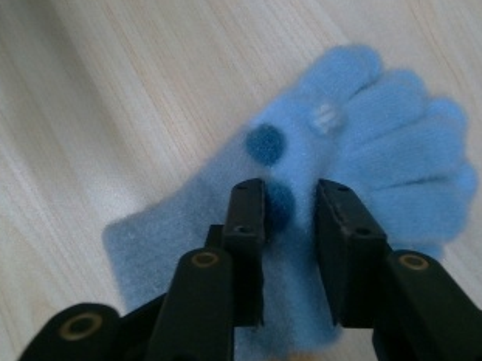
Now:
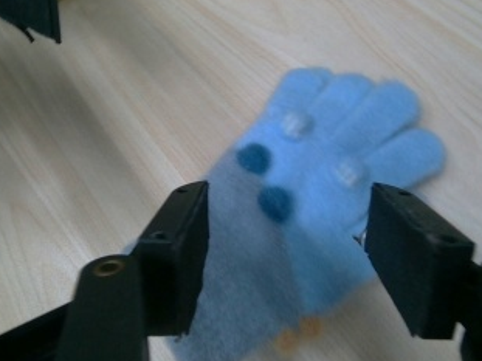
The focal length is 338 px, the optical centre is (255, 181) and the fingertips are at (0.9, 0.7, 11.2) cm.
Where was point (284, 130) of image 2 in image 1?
[314, 120]
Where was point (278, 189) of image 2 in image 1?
[286, 190]
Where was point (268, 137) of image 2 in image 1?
[291, 119]
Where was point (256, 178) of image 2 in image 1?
[261, 168]
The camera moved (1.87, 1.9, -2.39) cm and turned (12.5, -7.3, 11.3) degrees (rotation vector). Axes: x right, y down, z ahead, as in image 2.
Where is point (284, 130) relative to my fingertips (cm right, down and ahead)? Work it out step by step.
In image 1: (314, 120)
Lens distortion: small
Corrected for the turn = (314, 120) rotated by (-12.5, 7.3, -11.3) degrees = (352, 179)
Shift in x = 352 - 284 = 68 px
Pixels from centre = 352 - 255 = 97 px
Depth = (focal length * move right - pixels from centre * move ahead) / shift = (338 * 1.87 - 97 * (-2.39)) / 68 = (632.06 - (-231.83)) / 68 = 863.89 / 68 = 12.7 cm
Right of the camera = (x - centre x) * depth / focal length = (284 - 255) * 12.7 / 338 = 1.1 cm
Down from the camera = (y - centre y) * depth / focal length = (130 - 181) * 12.7 / 338 = -1.9 cm
Offset = (right, down, depth) - fingertips = (1.1, -1.9, 12.7) - (0.9, 0.7, 11.2) = (0.2, -2.6, 1.5) cm
Would the fingertips close on that exact spot? no
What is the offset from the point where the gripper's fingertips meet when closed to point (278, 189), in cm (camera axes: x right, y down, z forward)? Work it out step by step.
In image 1: (286, 190)
Lens distortion: small
Corrected for the turn = (286, 190) rotated by (-12.5, 7.3, -11.3) degrees = (340, 255)
Shift in y = 255 - 189 = 66 px
Pixels from centre = 255 - 181 = 74 px
Depth = (focal length * move down - pixels from centre * move ahead) / shift = (338 * 1.9 - 74 * (-2.39)) / 66 = (642.2 - (-176.86)) / 66 = 819.06 / 66 = 12.4 cm
Right of the camera = (x - centre x) * depth / focal length = (278 - 255) * 12.4 / 338 = 0.8 cm
Down from the camera = (y - centre y) * depth / focal length = (189 - 181) * 12.4 / 338 = 0.3 cm
Offset = (right, down, depth) - fingertips = (0.8, 0.3, 12.4) - (0.9, 0.7, 11.2) = (-0.1, -0.4, 1.2) cm
Would the fingertips close on that exact spot? maybe
